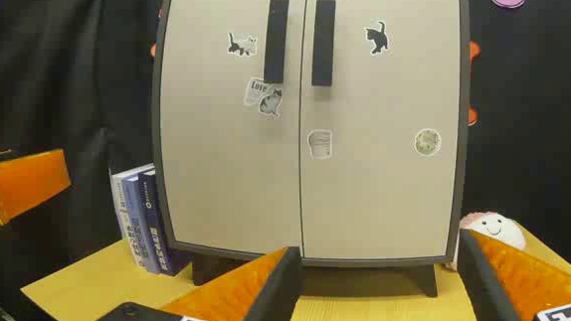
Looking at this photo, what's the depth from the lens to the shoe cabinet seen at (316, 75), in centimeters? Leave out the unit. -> 44.1
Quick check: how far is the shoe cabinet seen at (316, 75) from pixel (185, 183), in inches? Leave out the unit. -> 12.8
